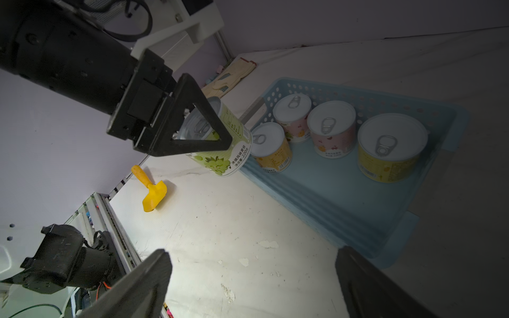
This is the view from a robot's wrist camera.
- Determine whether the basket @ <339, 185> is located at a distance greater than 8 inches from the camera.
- yes
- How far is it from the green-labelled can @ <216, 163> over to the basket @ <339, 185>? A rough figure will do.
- I'd say 8 inches.
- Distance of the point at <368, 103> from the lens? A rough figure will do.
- The point at <368, 103> sits about 11 inches away.
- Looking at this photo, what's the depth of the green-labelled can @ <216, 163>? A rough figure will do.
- Close to 8 inches.
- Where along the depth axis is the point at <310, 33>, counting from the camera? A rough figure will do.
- The camera is 21 inches from the point at <310, 33>.
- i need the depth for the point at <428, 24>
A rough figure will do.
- About 15 inches from the camera.
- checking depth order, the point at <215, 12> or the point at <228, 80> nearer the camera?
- The point at <215, 12> is the nearer one.
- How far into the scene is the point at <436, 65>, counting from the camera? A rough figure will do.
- Around 14 inches.
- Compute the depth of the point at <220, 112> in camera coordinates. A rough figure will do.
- Estimated at 8 inches.
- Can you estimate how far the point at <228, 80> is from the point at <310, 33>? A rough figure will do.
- Roughly 12 inches.
